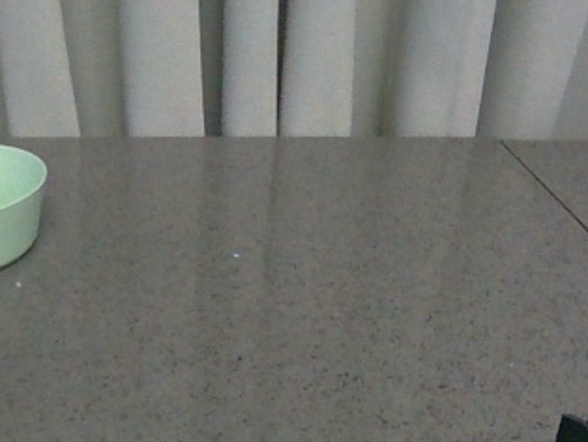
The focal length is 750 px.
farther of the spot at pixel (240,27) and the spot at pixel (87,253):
The spot at pixel (240,27).
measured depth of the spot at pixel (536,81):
66.5 centimeters.
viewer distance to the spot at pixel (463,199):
54.7 centimeters.
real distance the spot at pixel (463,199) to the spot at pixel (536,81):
17.6 centimeters.
